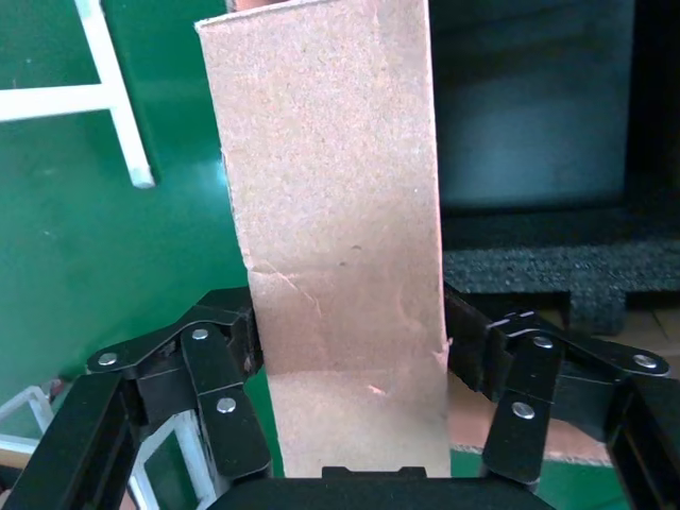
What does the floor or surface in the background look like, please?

Smooth and green, with white markings.

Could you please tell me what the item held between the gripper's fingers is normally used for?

Packaging and holding goods.

In this picture, how far from the camera is pixel [480, 35] in cm? Roughly is fine.

42 cm

How far from the camera would you say the foam @ [593, 249] is in cm? Roughly is fine.

36 cm

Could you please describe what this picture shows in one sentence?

A black two-fingered gripper is holding a plain brown cardboard box above a green surface with white markings, next to a dark item with black foam around it.

